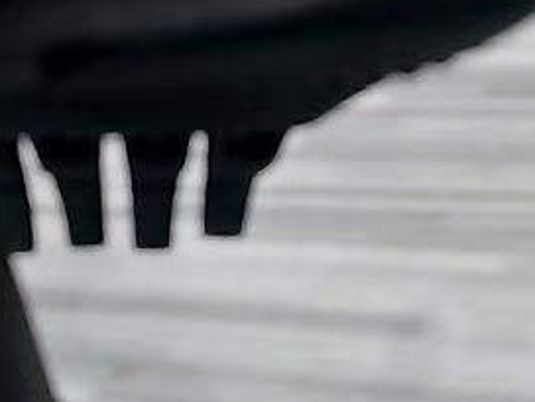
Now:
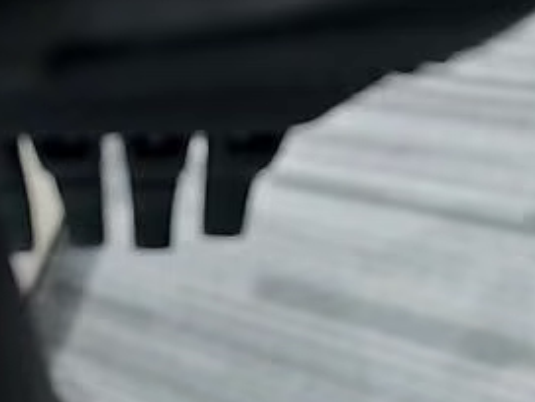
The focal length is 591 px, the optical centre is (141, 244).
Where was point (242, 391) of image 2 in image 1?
out of view
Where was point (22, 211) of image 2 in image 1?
on the gripper
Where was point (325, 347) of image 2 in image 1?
hidden
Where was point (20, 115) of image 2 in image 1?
on the gripper
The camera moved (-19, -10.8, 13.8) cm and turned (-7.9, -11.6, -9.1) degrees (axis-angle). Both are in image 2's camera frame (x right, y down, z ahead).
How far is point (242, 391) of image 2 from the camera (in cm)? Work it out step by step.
Match in image 1: out of view, so can't triangulate
Depth ≈ 66.3 cm
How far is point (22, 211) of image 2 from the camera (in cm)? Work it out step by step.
Match in image 1: it moves with the camera, so can't triangulate
Depth ≈ 14.0 cm
